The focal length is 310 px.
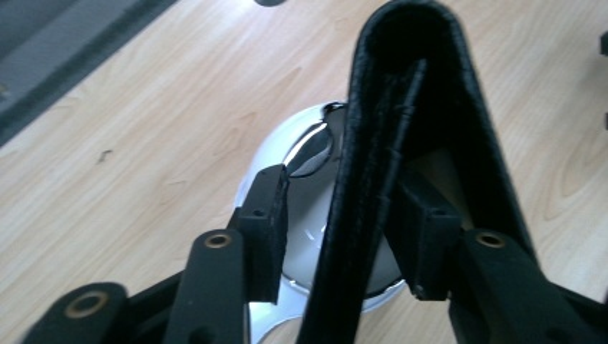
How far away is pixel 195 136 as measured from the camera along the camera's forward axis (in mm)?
318

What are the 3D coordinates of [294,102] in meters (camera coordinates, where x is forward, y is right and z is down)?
(0.322, -0.008, -0.071)

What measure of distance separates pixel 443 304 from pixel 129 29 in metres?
1.290

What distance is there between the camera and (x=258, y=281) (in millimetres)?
79

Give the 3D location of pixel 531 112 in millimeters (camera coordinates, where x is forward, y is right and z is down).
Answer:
(300, 223, -57)

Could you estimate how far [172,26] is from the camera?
14.44 inches

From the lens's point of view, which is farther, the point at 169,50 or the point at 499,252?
the point at 169,50

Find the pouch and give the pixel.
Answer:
[400, 108]

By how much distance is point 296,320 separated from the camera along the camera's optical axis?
10.10 inches

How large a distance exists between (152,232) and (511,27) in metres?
0.426

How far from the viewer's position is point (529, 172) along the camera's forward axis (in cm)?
28.1

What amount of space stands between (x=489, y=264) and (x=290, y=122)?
0.148 m

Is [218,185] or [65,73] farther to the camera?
[65,73]

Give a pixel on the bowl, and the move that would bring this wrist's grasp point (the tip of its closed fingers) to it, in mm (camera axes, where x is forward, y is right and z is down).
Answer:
(304,154), offset (66, -10, -17)

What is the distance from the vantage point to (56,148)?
325 mm

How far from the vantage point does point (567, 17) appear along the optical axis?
33.3cm

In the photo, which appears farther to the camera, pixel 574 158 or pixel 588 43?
pixel 588 43

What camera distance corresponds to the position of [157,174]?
0.308 meters

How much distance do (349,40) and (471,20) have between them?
136mm
